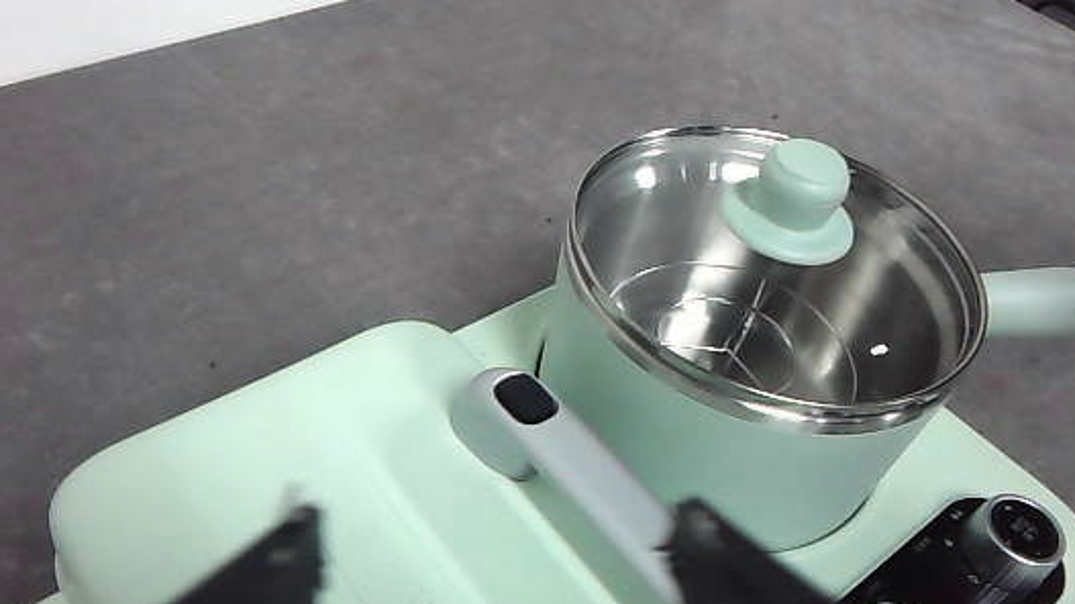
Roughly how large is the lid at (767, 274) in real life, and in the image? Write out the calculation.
True size ~ 15.4 cm
Endpoints: (583, 182), (959, 370)
Size in the image = sqrt((959 - 583)**2 + (370 - 182)**2) = 420 px
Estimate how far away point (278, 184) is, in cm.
57.3
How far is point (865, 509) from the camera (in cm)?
38.5
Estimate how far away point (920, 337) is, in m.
0.373
